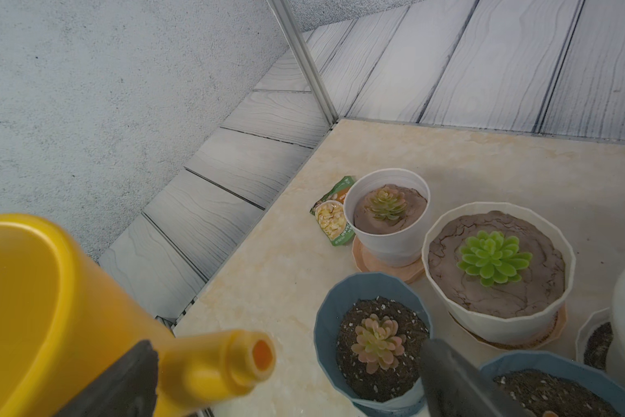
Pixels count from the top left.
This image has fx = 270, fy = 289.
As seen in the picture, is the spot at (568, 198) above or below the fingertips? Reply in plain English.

The spot at (568, 198) appears above the fingertips in the picture.

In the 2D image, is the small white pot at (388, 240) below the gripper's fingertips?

No.

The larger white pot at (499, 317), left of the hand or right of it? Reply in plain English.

Relative to the end effector, the larger white pot at (499, 317) falls on the right.

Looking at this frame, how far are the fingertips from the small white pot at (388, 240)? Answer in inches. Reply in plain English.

The small white pot at (388, 240) is located 13.3 inches from the end effector's fingertips.

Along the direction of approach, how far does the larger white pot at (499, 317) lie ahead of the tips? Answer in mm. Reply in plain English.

Counting only the direction the gripper points, the larger white pot at (499, 317) is ahead of the jaw tips by 136 millimetres.

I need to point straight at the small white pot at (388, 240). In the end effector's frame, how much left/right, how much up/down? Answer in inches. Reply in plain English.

The in-plane displacement from the gripper axis to the small white pot at (388, 240) amounts to 5.5 inches right and 6.1 inches down.

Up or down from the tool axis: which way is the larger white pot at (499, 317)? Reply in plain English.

In the gripper's own frame, the vertical direction toward the larger white pot at (499, 317) is down.

